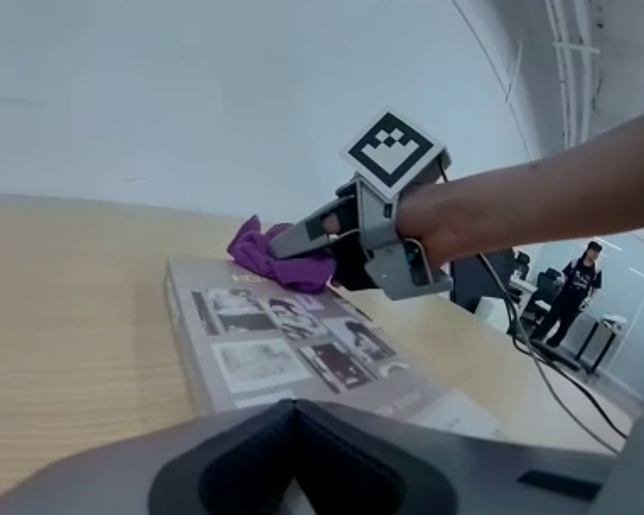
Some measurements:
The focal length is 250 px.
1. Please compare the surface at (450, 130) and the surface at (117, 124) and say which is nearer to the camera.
surface at (117, 124)
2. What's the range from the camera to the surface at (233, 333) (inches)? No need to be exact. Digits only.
6
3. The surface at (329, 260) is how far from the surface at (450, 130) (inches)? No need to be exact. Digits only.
56
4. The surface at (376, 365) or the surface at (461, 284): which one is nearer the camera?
surface at (376, 365)
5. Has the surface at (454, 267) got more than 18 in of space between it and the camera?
Yep.
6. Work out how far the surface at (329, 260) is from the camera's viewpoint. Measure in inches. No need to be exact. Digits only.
10
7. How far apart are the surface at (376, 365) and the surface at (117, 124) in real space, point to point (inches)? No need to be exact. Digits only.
28
